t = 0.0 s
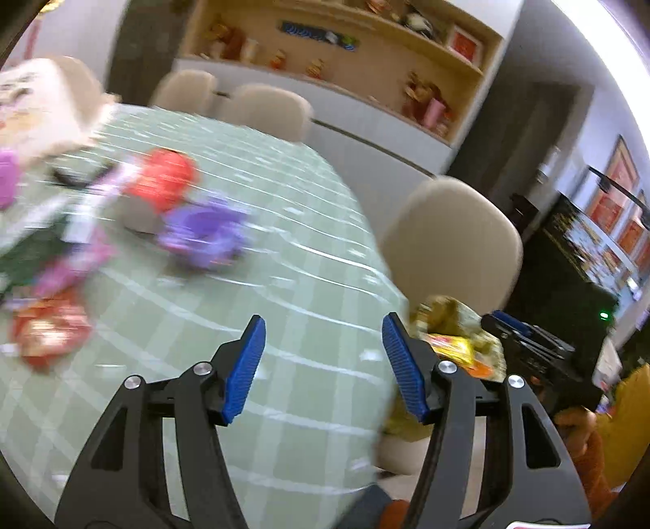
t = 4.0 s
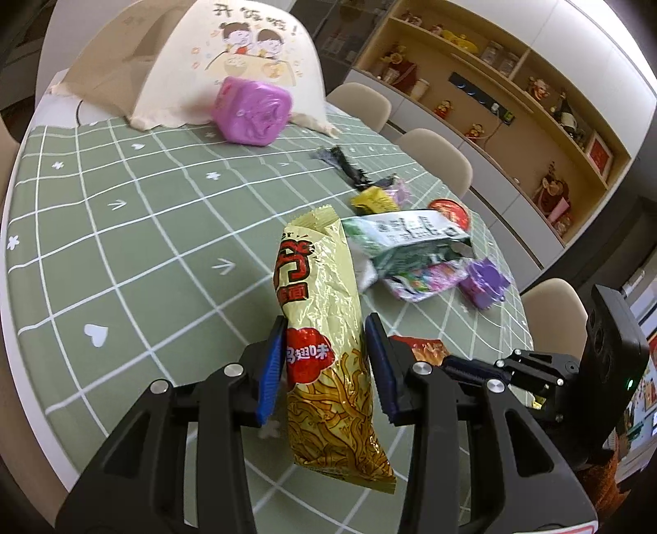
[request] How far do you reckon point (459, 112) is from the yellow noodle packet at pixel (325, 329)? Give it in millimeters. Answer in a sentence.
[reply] I get 1722 millimeters.
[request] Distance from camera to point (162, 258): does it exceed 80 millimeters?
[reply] Yes
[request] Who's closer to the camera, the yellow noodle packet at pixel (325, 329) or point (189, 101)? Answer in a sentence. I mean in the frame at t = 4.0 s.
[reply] The yellow noodle packet at pixel (325, 329) is in front.
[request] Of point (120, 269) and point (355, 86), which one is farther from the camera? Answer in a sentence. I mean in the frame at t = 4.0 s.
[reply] I think point (355, 86).
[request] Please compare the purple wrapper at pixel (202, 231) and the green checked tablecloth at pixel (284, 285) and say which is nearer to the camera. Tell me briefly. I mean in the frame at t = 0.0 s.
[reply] The purple wrapper.
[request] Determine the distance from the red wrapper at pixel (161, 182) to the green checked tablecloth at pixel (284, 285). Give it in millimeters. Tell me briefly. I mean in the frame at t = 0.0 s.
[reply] Looks like 166 millimeters.
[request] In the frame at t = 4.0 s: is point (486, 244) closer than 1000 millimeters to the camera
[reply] Yes
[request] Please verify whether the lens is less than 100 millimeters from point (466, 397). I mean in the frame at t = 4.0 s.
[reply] Yes
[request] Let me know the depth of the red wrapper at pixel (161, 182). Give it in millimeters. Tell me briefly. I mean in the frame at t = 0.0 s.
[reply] About 207 millimeters from the camera.
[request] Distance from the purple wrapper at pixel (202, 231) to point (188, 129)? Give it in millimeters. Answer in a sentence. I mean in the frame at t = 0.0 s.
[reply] They're about 458 millimeters apart.
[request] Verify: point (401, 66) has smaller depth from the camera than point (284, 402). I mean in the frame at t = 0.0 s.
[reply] No
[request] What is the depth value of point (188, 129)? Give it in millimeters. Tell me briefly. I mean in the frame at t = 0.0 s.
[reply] Approximately 482 millimeters.
